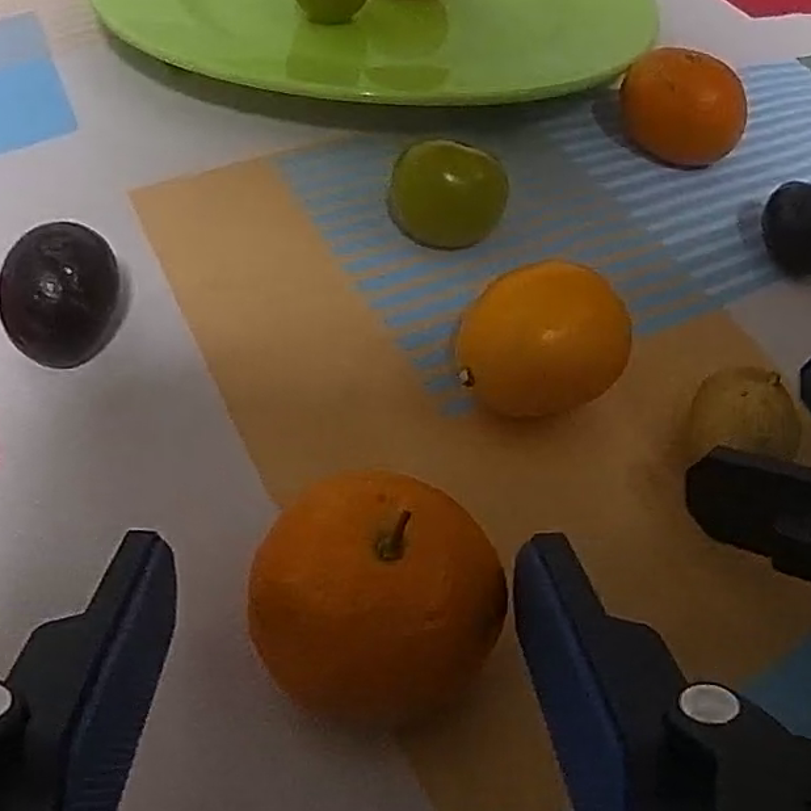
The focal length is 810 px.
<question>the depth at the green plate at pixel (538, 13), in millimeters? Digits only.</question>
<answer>287</answer>
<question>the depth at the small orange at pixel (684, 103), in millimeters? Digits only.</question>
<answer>218</answer>
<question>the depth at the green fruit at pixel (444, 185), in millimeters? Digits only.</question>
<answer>189</answer>
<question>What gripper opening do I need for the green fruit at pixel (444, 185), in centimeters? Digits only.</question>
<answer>2.9</answer>
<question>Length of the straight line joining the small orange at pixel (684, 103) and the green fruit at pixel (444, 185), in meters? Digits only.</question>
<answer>0.090</answer>
